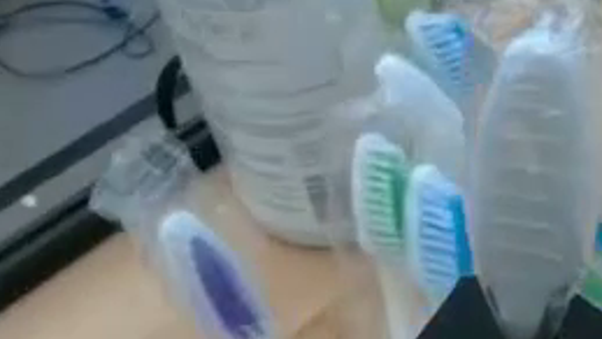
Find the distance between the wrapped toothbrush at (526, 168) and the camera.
8.6 centimeters
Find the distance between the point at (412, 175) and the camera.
16.7 centimeters
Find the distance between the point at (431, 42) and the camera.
19.5 centimeters
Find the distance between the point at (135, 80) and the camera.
190.1 centimeters
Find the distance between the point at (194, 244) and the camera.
15.3 centimeters
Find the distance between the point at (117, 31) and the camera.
206.3 centimeters
